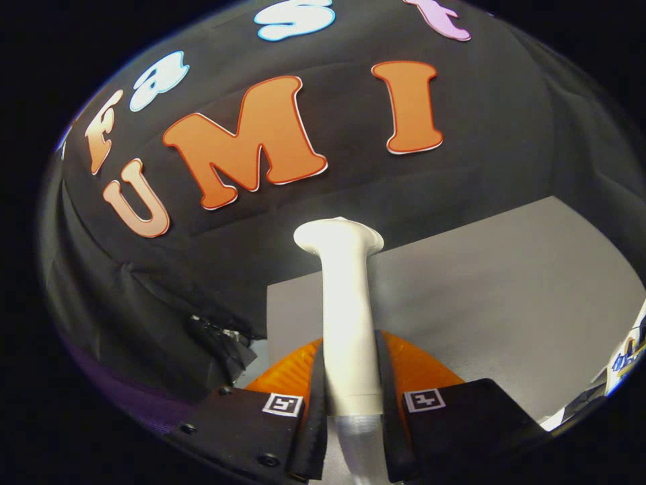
**Question:** How far off is the grey tabletop near (490, 296) from whoever took this picture?
(1) 24 centimetres
(2) 17 centimetres
**Answer:** 2

**Question:** I'd like the distance from the camera to pixel (310, 297).
(1) 12 centimetres
(2) 6 centimetres
(3) 24 centimetres
**Answer:** 3

**Question:** Kindly provide the distance between pixel (400, 382) and the grey tabletop near (490, 296).
(1) 67 centimetres
(2) 8 centimetres
(3) 17 centimetres
(4) 34 centimetres
**Answer:** 3

**Question:** When you look at this photo, can you tell me which of the two, pixel (357, 123) or the white garment steamer near (344, 316), is positioned farther away from the camera that took it?
(1) pixel (357, 123)
(2) the white garment steamer near (344, 316)
**Answer:** 1

**Question:** Would you say pixel (414, 341) is behind pixel (400, 382), depth-wise, from the camera's view?
(1) Yes
(2) No
**Answer:** 1

**Question:** I need to know if pixel (252, 293) is closer than 40 centimetres to the camera.
(1) Yes
(2) No
**Answer:** 2

**Question:** Determine the distance from the white garment steamer near (344, 316) to pixel (357, 123).
(1) 52 centimetres
(2) 29 centimetres
**Answer:** 1

**Question:** Is pixel (336, 282) more in the foreground than pixel (391, 239)?
(1) Yes
(2) No
**Answer:** 1

